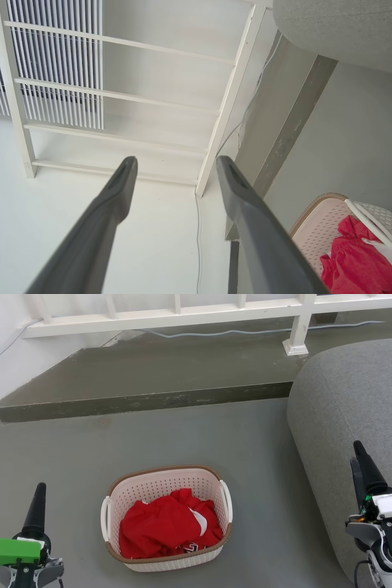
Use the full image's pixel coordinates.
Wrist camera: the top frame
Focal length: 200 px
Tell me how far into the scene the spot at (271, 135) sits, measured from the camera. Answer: 75.4 cm
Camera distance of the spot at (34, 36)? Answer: 60.3 cm
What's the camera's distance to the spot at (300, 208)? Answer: 66.4 cm
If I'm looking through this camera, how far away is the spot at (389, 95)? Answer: 45.5 cm
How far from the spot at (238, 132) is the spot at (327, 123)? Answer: 50.5 cm
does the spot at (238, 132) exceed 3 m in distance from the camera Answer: No
